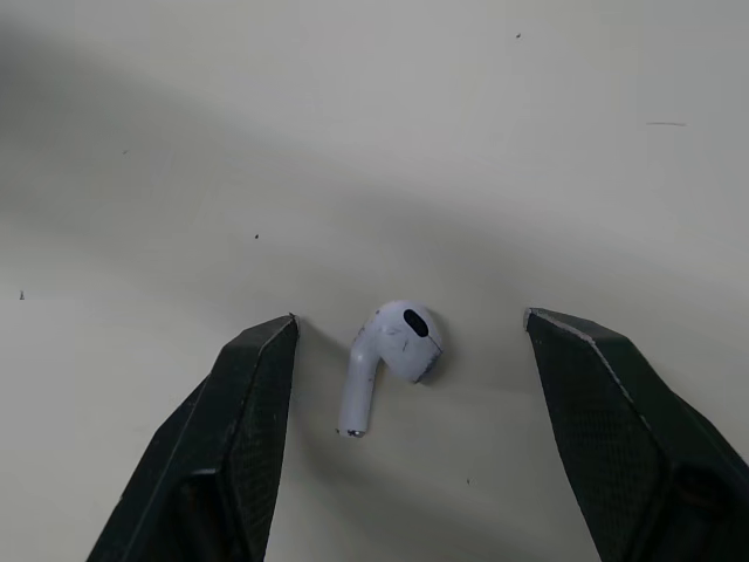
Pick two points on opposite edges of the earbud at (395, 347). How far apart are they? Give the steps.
Physical size ≈ 2.8 cm
Opposite edges: (342, 399), (429, 315)
Apparent size = √((429 − 342)² + (399 − 315)²) = 121 px
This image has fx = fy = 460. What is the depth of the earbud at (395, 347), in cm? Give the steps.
Depth = focal length × physical size ÷ apparent size = 460 × 2.8 ÷ 121 = 10.6 cm
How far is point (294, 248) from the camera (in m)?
0.116
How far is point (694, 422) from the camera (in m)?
0.063
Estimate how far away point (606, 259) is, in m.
0.112
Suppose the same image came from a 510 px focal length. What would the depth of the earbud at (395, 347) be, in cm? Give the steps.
Depth = focal length × physical size ÷ apparent size = 510 × 2.8 ÷ 121 = 11.8 cm
